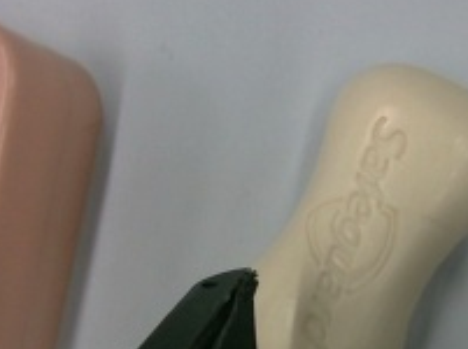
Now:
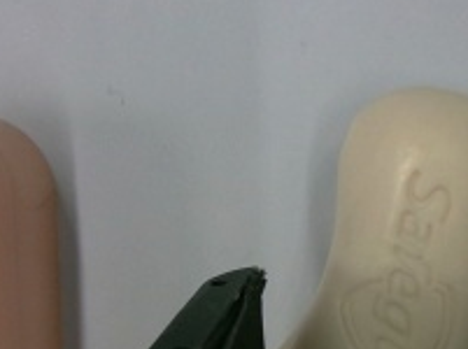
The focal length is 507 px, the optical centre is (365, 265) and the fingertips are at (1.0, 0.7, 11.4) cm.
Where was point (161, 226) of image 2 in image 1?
[180, 158]
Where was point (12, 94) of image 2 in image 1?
[86, 39]
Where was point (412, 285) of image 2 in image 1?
[365, 206]
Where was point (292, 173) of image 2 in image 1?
[293, 127]
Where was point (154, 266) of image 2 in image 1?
[168, 190]
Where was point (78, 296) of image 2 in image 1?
[99, 210]
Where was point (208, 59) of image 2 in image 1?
[245, 33]
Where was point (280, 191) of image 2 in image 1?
[281, 140]
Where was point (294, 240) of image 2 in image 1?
[286, 179]
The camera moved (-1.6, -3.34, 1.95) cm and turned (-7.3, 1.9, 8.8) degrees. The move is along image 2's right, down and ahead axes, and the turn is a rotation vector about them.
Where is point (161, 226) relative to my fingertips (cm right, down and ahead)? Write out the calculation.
Match in image 1: (180, 158)
Lens distortion: small
Corrected for the turn = (180, 158) rotated by (7.3, -1.9, -8.8) degrees = (134, 119)
Parallax in y = 119 - 226 = -107 px
Pixels from centre = 119 - 265 = -146 px
Depth = (focal length * move down - pixels from centre * move ahead) / parallax = (507 * (-3.34) - (-146) * 1.95) / (-107) = (-1693.38 - (-284.7)) / (-107) = -1408.68 / (-107) = 13.2 cm
Right of the camera = (x - centre x) * depth / focal length = (161 - 365) * 13.2 / 507 = -5.3 cm
Down from the camera = (y - centre y) * depth / focal length = (226 - 265) * 13.2 / 507 = -1.0 cm
From the fingertips = (right, down, depth) - fingertips = (-5.3, -1.0, 13.2) - (1.0, 0.7, 11.4) = (-6.3, -1.7, 1.8) cm
Is that point where the fingertips would close? no
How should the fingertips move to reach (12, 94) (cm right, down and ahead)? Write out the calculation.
Match in image 1: (86, 39)
Lens distortion: small
Corrected for the turn = (86, 39) rotated by (7.3, -1.9, -8.8) degrees = (5, 3)
Parallax in y = 3 - 94 = -91 px
Pixels from centre = 3 - 265 = -262 px
Depth = (focal length * move down - pixels from centre * move ahead) / parallax = (507 * (-3.34) - (-262) * 1.95) / (-91) = (-1693.38 - (-510.9)) / (-91) = -1182.48 / (-91) = 13.0 cm
Right of the camera ≈ -9.2 cm
Down from the camera ≈ -4.5 cm
From the fingertips = (right, down, depth) - fingertips = (-9.2, -4.5, 13.0) - (1.0, 0.7, 11.4) = (-10.2, -5.2, 1.6) cm
Is that point where the fingertips would close? no
